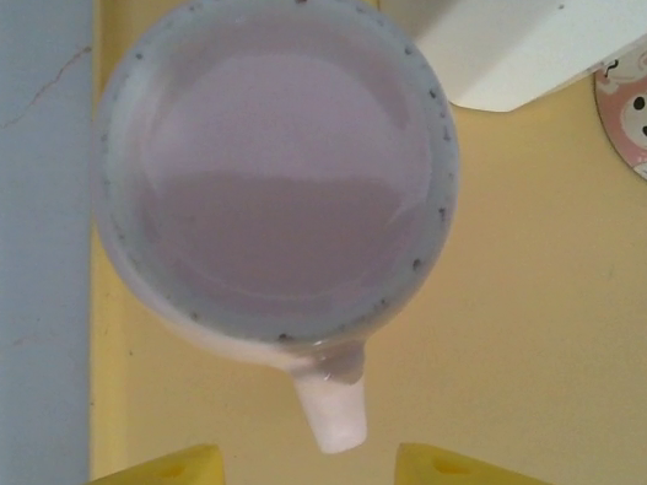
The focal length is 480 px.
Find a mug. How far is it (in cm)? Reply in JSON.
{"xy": [309, 240], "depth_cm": 7.7}
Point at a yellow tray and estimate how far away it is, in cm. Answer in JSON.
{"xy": [537, 359], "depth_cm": 18.1}
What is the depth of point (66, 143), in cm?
16.5
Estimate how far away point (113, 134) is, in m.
0.071
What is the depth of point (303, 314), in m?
0.075
